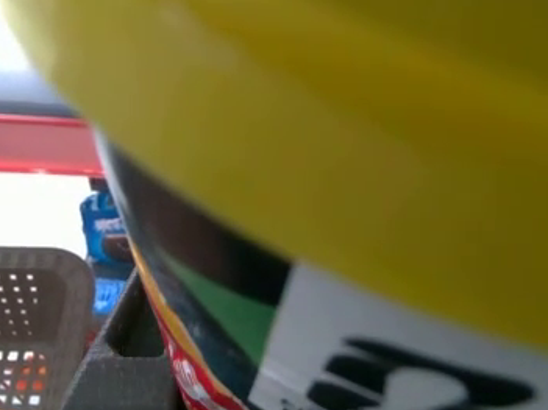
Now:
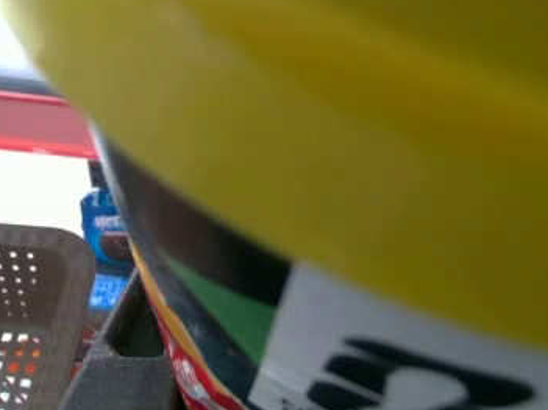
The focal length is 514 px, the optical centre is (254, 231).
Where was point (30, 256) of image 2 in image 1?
[30, 277]
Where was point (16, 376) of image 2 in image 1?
[25, 392]
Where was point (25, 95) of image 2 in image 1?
[21, 117]
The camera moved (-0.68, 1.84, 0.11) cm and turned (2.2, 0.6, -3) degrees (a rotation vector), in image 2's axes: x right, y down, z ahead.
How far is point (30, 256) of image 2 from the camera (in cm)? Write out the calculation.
In image 1: (30, 277)
Lens distortion: small
Corrected for the turn = (30, 277) rotated by (-2.2, -0.6, 3) degrees = (20, 285)
Disparity in y = 285 − 256 = 29 px
Pixels from centre = 285 − 231 = 54 px
Depth = (focal length × move down − pixels from centre × move ahead) ÷ disparity = (514 × 1.84 − 54 × 0.11) ÷ 29 = (945.76 − 5.94) ÷ 29 = 939.82 ÷ 29 = 32.4 cm
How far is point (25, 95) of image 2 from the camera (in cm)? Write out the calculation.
In image 1: (21, 117)
Lens distortion: small
Corrected for the turn = (21, 117) rotated by (-2.2, -0.6, 3) degrees = (22, 125)
Disparity in y = 125 − 95 = 30 px
Pixels from centre = 125 − 231 = -106 px
Depth = (focal length × move down − pixels from centre × move ahead) ÷ disparity = (514 × 1.84 − (-106) × 0.11) ÷ 30 = (945.76 − (-11.66)) ÷ 30 = 957.42 ÷ 30 = 31.9 cm
